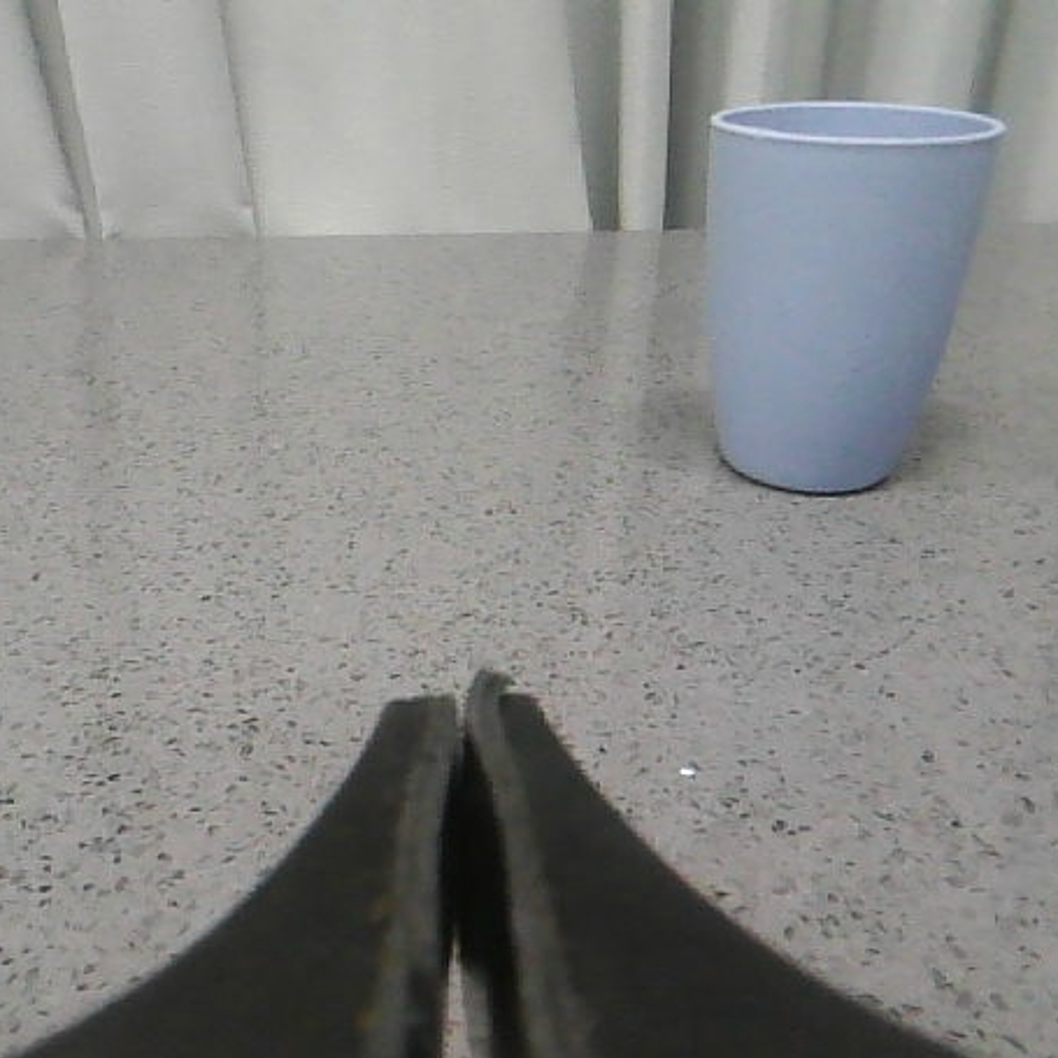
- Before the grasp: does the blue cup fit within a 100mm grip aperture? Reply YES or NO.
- YES
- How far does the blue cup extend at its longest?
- approximately 120mm
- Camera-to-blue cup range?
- approximately 310mm
